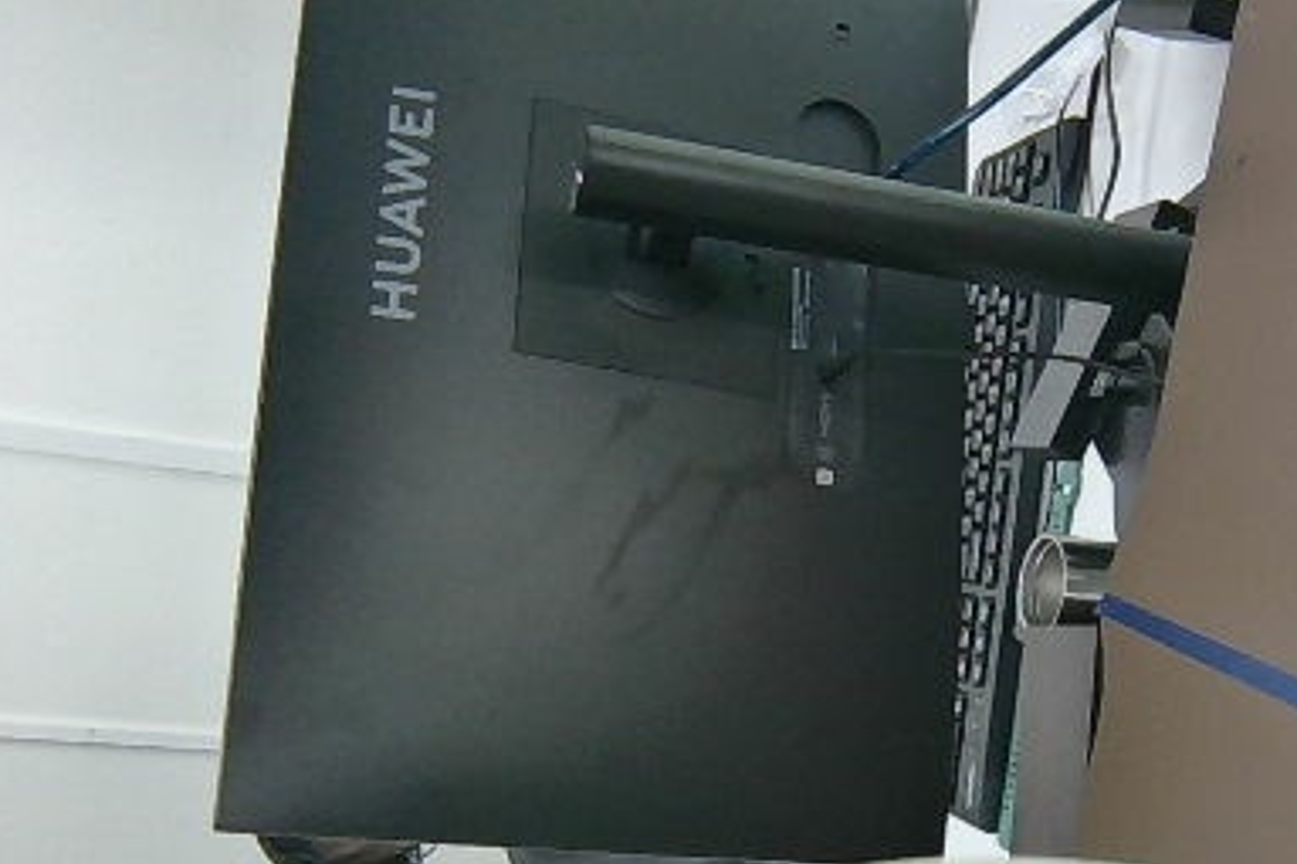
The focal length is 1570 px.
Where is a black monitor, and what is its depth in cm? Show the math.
Location: (597, 564)
Opposite edges: (269, 338), (956, 364)
Apparent span = sqrt((956 - 269)**2 + (364 - 338)**2) = 687 px
Real span ~ 31.0 cm
Distance from the camera = focal length * real span / apparent span = 1570 * 31.0 / 687 = 70.8 cm
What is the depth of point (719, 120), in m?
0.732
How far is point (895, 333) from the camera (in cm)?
75.0
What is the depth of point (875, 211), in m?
0.655
